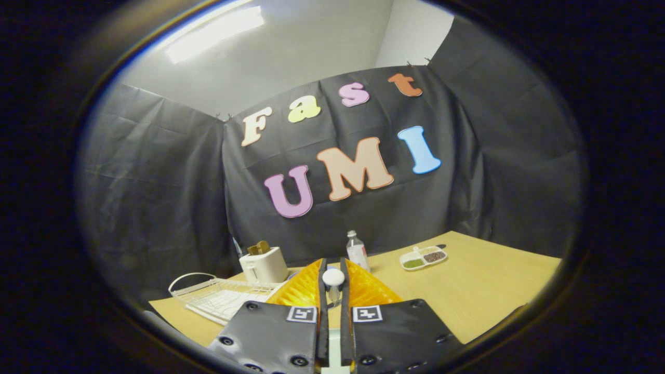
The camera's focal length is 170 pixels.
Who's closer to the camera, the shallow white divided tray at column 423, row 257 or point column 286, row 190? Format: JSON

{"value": "shallow white divided tray at column 423, row 257"}

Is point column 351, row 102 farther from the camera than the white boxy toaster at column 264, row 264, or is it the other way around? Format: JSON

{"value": "point column 351, row 102"}

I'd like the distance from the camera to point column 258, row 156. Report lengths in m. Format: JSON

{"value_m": 1.022}

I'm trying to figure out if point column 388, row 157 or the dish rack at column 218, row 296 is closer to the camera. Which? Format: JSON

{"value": "dish rack at column 218, row 296"}

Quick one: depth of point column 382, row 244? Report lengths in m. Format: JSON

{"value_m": 0.838}

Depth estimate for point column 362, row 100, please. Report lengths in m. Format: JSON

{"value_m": 0.896}

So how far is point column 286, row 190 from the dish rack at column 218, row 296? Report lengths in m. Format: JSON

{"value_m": 0.768}

